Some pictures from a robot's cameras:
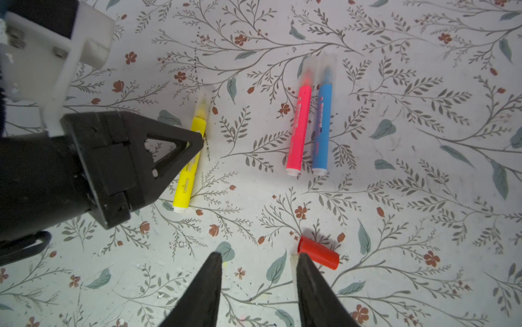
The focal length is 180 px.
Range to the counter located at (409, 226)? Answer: It's roughly 8 in from the lens.
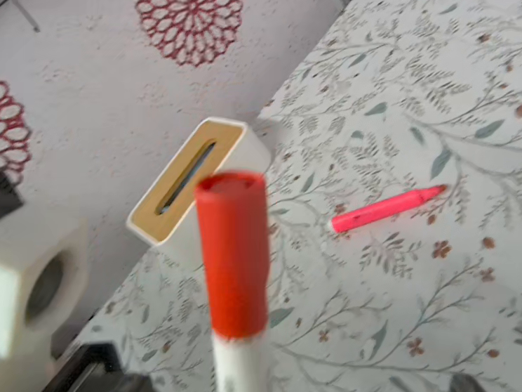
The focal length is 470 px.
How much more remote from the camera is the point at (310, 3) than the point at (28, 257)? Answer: Around 26 in, I think.
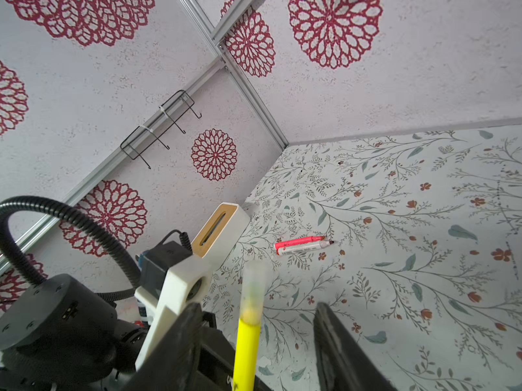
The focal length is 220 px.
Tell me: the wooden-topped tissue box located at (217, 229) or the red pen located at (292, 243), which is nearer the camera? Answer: The red pen is closest.
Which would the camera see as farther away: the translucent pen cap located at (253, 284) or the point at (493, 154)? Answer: The more distant is the point at (493, 154).
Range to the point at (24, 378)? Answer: I'd say 6 in.
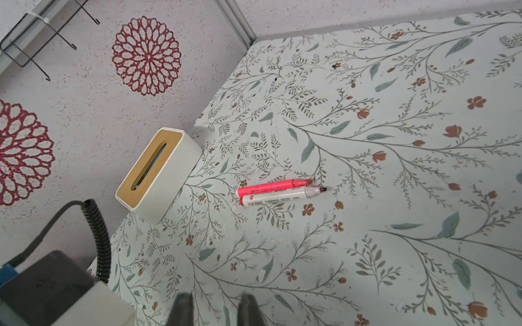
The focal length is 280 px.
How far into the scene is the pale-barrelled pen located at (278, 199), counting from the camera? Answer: I'd say 16 in.
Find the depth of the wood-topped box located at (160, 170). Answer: Close to 21 in.
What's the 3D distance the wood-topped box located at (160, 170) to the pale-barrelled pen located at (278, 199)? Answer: Best guess: 10 in.
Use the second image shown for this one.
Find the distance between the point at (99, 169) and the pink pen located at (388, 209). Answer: Best guess: 18 in.
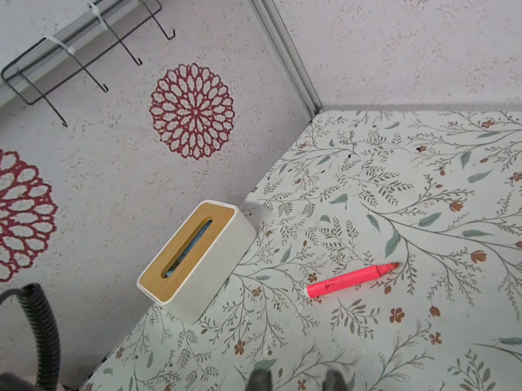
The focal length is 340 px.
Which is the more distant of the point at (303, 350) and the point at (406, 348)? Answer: The point at (303, 350) lies farther out.
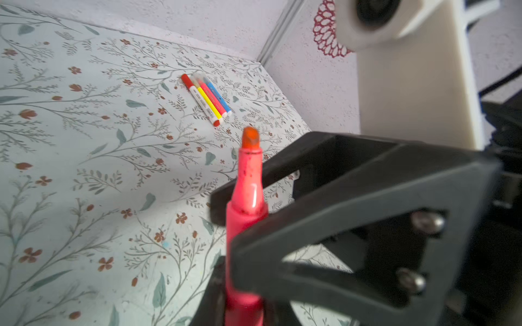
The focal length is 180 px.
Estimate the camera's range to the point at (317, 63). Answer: That's 26 in.
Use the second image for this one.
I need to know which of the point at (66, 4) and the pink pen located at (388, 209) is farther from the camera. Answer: The point at (66, 4) is farther.
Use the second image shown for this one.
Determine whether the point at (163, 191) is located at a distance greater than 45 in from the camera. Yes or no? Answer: No
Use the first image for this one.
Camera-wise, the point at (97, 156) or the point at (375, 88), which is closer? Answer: Pretty sure it's the point at (97, 156).
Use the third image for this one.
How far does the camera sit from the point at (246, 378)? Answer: The camera is 6 in from the point at (246, 378).
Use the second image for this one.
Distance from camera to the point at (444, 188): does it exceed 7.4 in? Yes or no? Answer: Yes
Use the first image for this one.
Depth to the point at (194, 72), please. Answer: It's 9 in away.
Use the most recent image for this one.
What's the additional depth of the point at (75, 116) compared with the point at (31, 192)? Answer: by 3 in
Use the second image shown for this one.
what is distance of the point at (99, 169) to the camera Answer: Depth: 28 in.
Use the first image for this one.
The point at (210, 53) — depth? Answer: Approximately 9 in.
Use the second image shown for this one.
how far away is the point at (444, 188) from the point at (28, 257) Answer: About 15 in apart.
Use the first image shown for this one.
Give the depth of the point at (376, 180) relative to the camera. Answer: I'd say 8 in.
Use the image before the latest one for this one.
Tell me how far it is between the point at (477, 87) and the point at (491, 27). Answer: About 4 in apart.
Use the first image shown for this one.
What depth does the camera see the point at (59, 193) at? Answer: Estimated at 4 in.
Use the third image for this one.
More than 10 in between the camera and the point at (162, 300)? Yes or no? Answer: No
